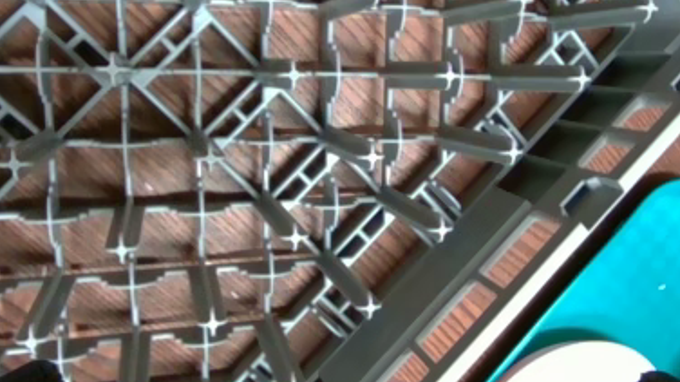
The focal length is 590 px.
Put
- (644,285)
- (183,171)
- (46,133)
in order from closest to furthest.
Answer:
1. (46,133)
2. (183,171)
3. (644,285)

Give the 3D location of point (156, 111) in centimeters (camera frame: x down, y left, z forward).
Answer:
(-4.4, 10.0, 32.2)

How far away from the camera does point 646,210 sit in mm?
430

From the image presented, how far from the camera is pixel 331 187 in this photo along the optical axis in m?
0.350

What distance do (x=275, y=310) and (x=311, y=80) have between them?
0.467 feet

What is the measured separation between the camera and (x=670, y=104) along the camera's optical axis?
0.323 m

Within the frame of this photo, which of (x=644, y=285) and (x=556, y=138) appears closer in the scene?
(x=556, y=138)

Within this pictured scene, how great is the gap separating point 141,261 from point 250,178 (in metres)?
0.078

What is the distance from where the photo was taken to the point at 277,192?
13.59 inches

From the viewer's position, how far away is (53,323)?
283 millimetres

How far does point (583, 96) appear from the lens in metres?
0.387

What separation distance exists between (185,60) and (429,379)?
0.210 metres

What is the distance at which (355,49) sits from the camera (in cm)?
34.8

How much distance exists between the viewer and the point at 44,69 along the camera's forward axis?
0.295m

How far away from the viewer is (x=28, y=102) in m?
0.305

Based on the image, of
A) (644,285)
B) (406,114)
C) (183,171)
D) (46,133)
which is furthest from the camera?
(644,285)

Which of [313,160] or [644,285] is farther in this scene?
[644,285]

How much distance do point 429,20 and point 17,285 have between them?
10.97 inches

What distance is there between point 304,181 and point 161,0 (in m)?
0.125

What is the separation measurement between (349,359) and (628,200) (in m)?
0.240

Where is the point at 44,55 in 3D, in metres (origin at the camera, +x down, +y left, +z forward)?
(-0.069, 0.150, 0.299)

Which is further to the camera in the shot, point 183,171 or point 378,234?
point 378,234

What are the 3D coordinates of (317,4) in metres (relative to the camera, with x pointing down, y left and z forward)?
(-0.105, 0.013, 0.331)
